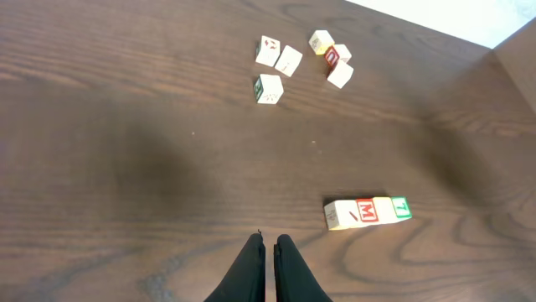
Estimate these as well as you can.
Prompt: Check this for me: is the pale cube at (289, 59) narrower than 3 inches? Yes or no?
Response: Yes.

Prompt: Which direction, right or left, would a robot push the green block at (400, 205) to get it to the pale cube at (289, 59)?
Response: Left.

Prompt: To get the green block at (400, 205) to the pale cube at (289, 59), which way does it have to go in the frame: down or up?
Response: Up.

